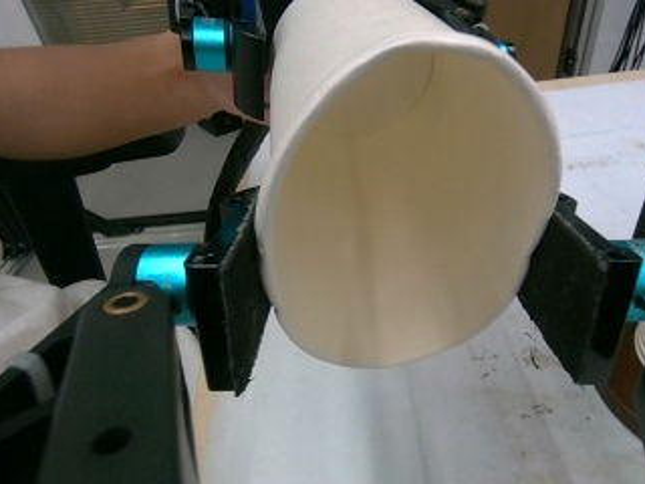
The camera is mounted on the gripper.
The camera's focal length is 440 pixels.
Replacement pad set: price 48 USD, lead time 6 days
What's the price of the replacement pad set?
48 USD
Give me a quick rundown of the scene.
A gripper with black padded jaws is holding a white cup, with its open end facing the camera. Behind it is a pale, slightly marked work surface, and a person's bare arm reaches in from the left. Some black and bright blue metal hardware is visible around the edges.
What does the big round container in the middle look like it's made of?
It looks like it's made of paper or thin card.
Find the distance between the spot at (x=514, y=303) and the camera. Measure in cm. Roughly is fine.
26 centimetres
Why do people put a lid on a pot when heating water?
A lid traps heat and steam, so the water boils faster.
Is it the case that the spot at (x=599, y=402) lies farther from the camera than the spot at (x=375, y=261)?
Yep
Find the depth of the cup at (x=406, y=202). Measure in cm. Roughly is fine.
15 centimetres
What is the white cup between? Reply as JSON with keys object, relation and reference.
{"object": "white cup", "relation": "between", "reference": "two black gripper pads"}
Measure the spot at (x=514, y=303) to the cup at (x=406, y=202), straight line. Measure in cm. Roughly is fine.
15 centimetres
